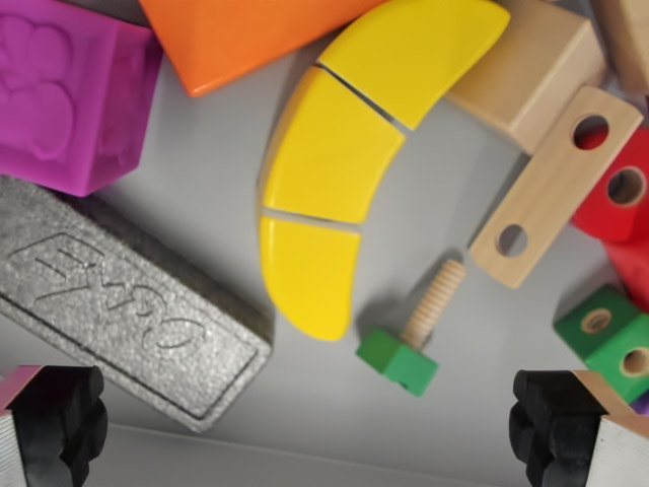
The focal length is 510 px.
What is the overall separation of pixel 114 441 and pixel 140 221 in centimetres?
9.2

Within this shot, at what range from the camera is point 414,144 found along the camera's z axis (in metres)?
0.212

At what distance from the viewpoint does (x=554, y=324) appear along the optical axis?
23.8 centimetres

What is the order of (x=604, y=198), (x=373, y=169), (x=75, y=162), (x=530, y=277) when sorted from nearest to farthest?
(x=75, y=162) < (x=373, y=169) < (x=604, y=198) < (x=530, y=277)

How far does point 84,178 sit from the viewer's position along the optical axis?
0.161 m

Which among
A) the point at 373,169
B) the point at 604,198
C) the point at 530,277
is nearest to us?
the point at 373,169

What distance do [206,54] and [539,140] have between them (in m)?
0.130

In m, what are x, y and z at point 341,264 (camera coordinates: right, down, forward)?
(0.003, 0.007, 0.198)

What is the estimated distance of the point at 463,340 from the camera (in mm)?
239

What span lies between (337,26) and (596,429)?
5.83 inches

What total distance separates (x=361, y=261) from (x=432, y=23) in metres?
0.099

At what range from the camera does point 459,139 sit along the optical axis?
0.695ft

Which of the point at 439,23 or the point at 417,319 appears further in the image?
the point at 417,319

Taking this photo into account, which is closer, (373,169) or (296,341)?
(373,169)

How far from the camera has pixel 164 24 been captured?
17.6 centimetres

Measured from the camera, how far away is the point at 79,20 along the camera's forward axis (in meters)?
0.148

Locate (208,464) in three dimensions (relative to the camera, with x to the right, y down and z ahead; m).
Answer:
(-0.051, 0.090, 0.214)

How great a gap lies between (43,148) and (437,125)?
0.467ft

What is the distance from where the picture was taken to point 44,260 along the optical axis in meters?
0.193

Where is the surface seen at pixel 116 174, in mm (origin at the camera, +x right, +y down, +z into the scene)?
(-79, -26, 188)

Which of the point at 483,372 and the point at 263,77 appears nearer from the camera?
the point at 263,77

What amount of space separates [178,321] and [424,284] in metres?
0.106

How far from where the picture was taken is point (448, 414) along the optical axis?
0.819 feet
